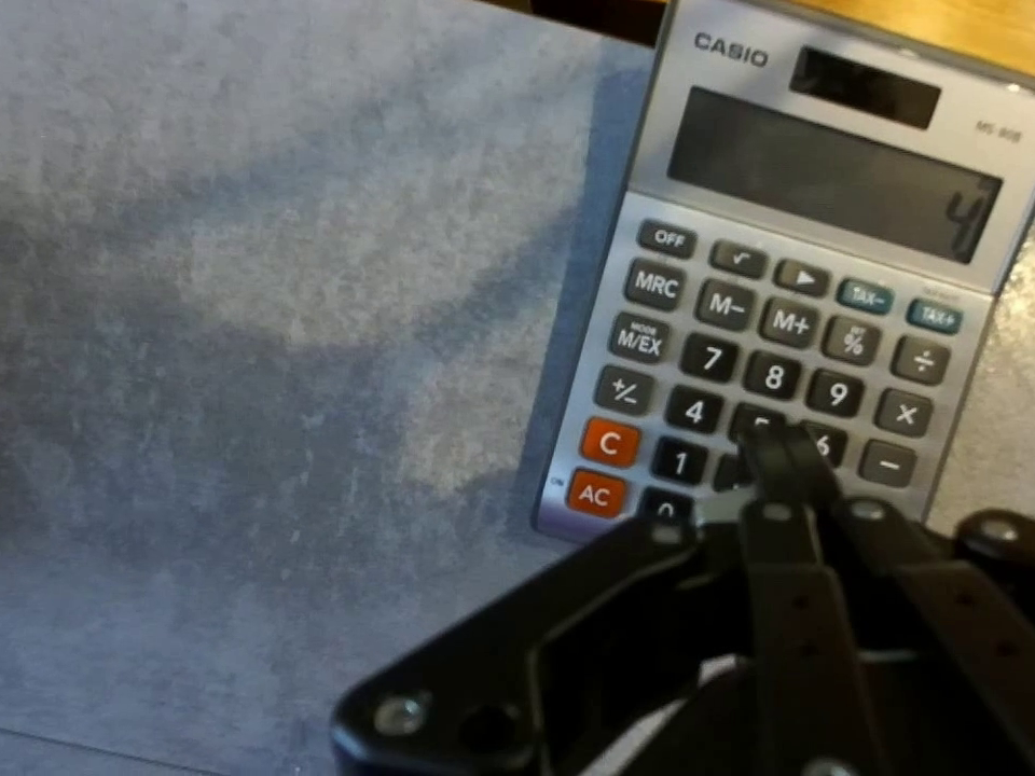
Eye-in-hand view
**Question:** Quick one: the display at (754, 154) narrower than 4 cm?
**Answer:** yes

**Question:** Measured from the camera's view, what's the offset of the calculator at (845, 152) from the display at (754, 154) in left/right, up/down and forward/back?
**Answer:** right 2 cm, up 0 cm, forward 0 cm

